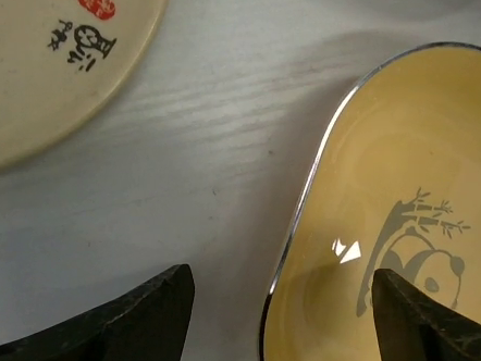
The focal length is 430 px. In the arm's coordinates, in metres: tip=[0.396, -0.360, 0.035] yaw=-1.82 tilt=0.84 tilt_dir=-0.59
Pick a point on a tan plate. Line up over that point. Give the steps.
Tan plate: at (464, 181)
Where the gripper would land: (270, 270)
Error right in the picture ~ 0.081 m
Error up in the picture ~ 0.034 m
Picture right, in the arm's axes = (cos(yaw), sin(yaw)) = (cos(-1.82), sin(-1.82)) = (-0.247, -0.969)
Picture up, in the arm's axes = (-sin(yaw), cos(yaw)) = (0.969, -0.247)
Move = error right * picture right + error up * picture up = 0.081 * (-0.247, -0.969) + 0.034 * (0.969, -0.247) = (0.013, -0.087) m
Goal = tip + move = (0.396, -0.360) + (0.013, -0.087) = (0.409, -0.447) m
Length of the move = sqrt(0.013**2 + (-0.087)**2) = 0.088 m
Lined up to begin with (within 0.02 m)? 0.088 >= 0.02, so no
